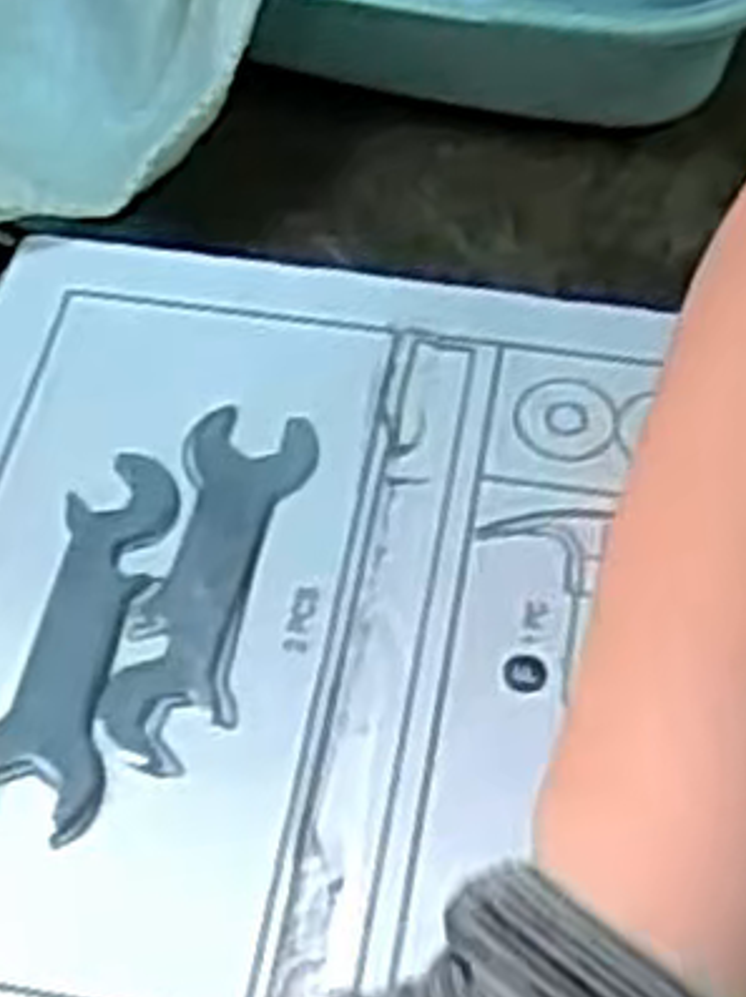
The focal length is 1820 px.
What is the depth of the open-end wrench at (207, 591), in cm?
41.8
